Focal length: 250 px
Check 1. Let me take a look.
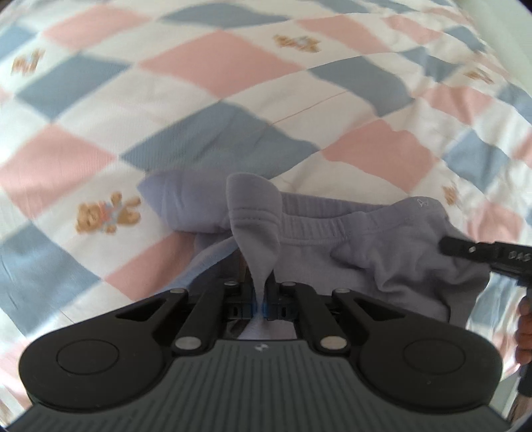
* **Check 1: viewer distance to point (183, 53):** 0.28 metres.
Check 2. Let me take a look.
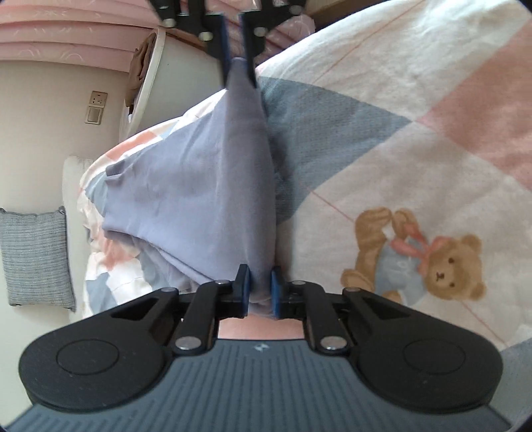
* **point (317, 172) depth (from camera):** 0.13 metres.
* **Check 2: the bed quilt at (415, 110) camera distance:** 0.09 metres.
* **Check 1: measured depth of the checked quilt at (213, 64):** 0.28 metres.
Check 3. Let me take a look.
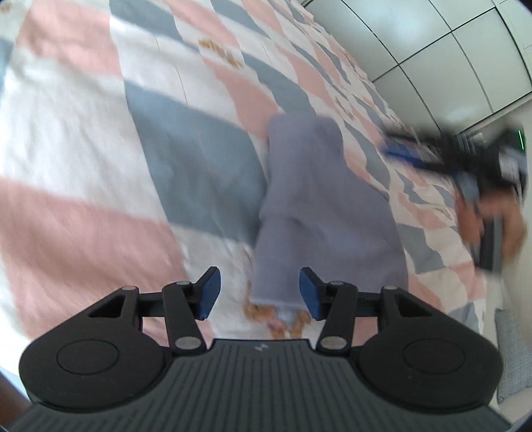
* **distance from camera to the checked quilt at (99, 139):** 0.15 metres.
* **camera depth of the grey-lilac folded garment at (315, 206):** 0.23 metres.
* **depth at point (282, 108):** 0.36 metres.
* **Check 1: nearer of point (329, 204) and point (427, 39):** Point (329, 204).
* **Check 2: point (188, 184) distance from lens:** 0.22 metres.
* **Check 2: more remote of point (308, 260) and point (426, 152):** Point (308, 260).
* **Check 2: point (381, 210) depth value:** 0.10 metres.
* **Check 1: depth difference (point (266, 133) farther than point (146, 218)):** 0.05 metres.
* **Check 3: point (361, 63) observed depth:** 1.63 metres.
